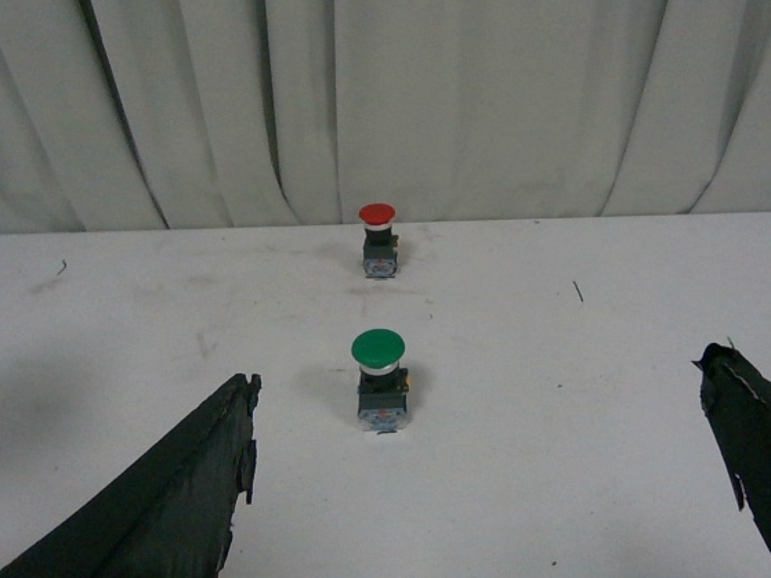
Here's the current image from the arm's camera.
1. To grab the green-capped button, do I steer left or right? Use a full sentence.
In this image, the green-capped button sits on the gripper's left.
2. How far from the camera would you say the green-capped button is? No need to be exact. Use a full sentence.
From the lens, the green-capped button is about 0.39 metres away.
